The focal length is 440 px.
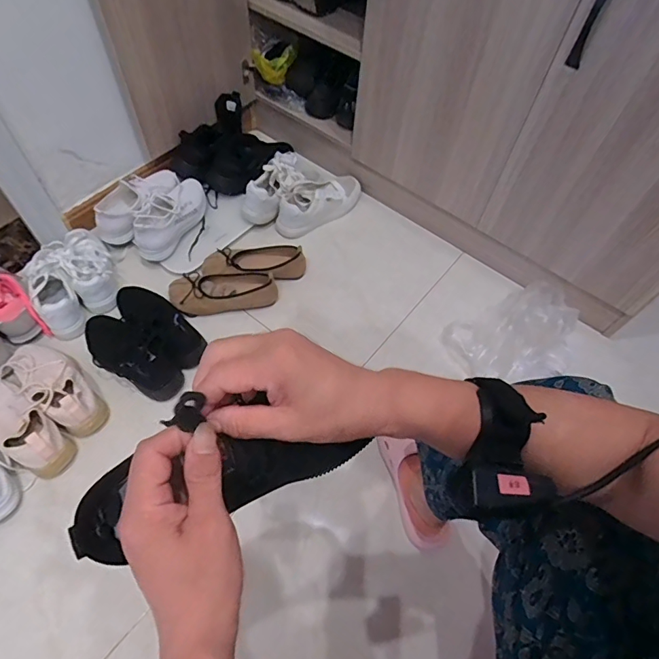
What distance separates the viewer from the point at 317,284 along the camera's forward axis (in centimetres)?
105.9

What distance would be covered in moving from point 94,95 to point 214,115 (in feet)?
0.944

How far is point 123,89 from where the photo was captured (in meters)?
0.960

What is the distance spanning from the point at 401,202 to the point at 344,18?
445 mm

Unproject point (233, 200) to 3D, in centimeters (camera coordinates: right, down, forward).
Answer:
(-24.5, -32.8, 113.3)

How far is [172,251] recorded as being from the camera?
1.038 meters

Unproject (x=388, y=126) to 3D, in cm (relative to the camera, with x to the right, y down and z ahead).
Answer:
(13.8, -46.9, 102.8)

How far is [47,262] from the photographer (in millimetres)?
947

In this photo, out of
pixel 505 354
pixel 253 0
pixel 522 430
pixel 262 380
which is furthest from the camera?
pixel 253 0

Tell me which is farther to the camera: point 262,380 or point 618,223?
point 618,223

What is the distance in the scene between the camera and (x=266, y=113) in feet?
4.198

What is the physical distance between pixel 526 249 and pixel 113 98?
97.4cm

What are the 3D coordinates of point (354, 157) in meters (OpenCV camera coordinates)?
(0.066, -0.456, 1.176)

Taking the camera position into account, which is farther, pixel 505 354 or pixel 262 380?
pixel 505 354

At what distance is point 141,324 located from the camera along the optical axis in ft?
2.951

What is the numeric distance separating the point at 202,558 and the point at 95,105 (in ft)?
3.436

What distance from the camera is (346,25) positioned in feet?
3.473

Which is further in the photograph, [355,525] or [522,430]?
[355,525]

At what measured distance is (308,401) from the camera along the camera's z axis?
10.64 inches

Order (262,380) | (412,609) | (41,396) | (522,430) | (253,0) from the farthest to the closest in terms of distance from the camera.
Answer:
1. (253,0)
2. (41,396)
3. (412,609)
4. (522,430)
5. (262,380)

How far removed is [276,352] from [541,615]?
1.100ft

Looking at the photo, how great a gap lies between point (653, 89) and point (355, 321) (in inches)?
25.37

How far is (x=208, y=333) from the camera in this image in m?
0.976
